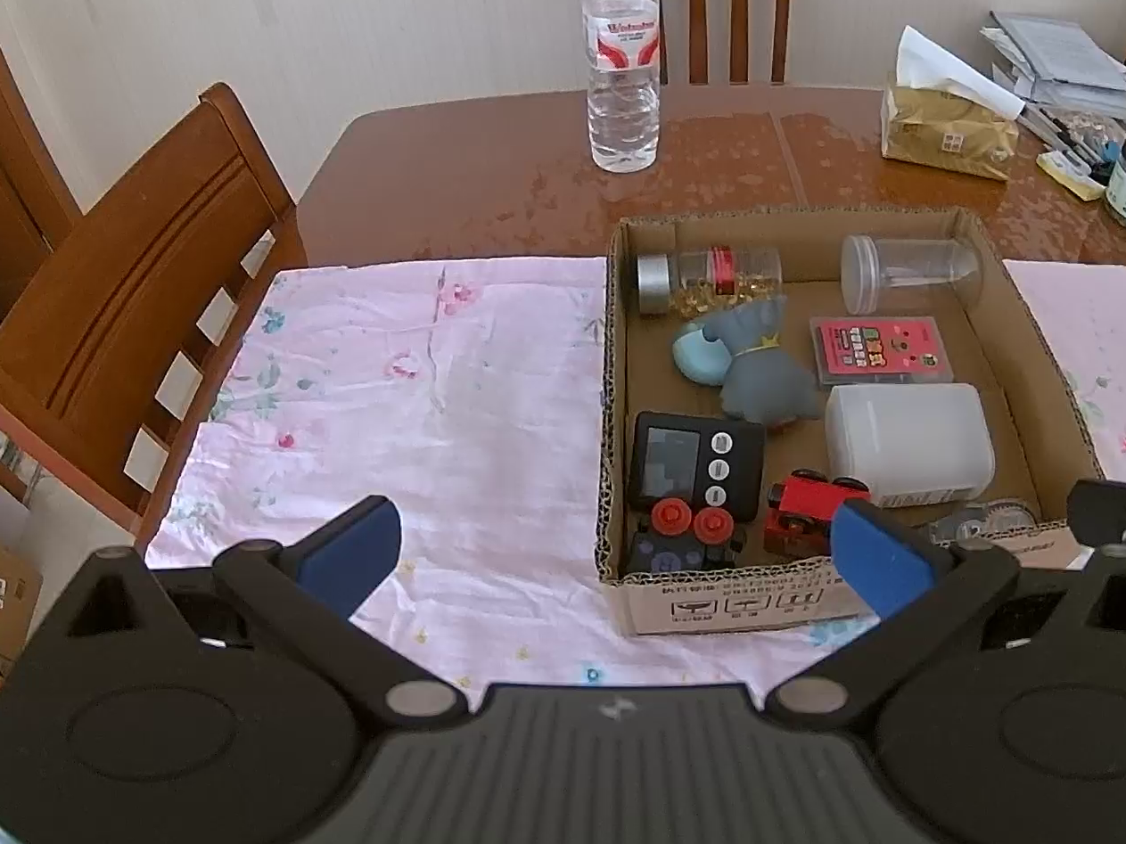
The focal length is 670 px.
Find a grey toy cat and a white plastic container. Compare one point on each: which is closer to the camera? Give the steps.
Grey toy cat: at (765, 388), depth ≈ 34.2 cm
White plastic container: at (914, 440), depth ≈ 30.8 cm
Depths: 30.8 < 34.2
Closer: white plastic container
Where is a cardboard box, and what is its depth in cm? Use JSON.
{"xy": [998, 352], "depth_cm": 37.5}
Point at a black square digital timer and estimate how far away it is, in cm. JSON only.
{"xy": [701, 461], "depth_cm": 33.4}
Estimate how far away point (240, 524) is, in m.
0.36
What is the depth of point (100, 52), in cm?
116.9
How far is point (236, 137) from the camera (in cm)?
54.5
